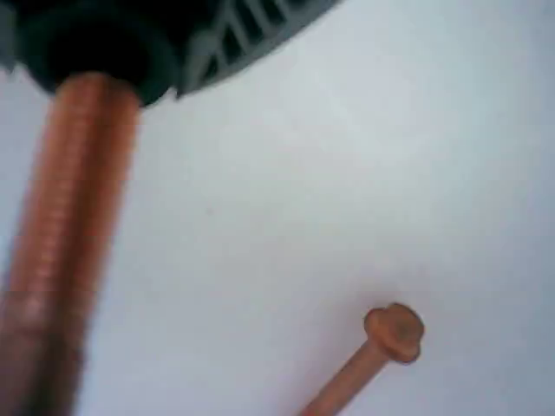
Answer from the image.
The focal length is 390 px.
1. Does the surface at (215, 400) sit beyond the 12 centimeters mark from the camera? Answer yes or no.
yes
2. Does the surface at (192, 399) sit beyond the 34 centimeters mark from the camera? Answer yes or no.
no
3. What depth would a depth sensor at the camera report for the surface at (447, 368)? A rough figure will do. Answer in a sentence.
The surface at (447, 368) lies at roughly 19 centimeters from the camera.
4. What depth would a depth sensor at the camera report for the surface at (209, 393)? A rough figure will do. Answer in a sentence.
The surface at (209, 393) lies at roughly 20 centimeters from the camera.
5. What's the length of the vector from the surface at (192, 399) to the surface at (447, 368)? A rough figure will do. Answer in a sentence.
The 3D distance between the surface at (192, 399) and the surface at (447, 368) comes to 13 centimeters.
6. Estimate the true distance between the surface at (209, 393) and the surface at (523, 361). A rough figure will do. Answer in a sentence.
The estimated distance from the surface at (523, 361) to the surface at (209, 393) is 16 centimeters.
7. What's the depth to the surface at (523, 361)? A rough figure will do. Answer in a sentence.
From where the picture was taken, the surface at (523, 361) is about 19 centimeters away.
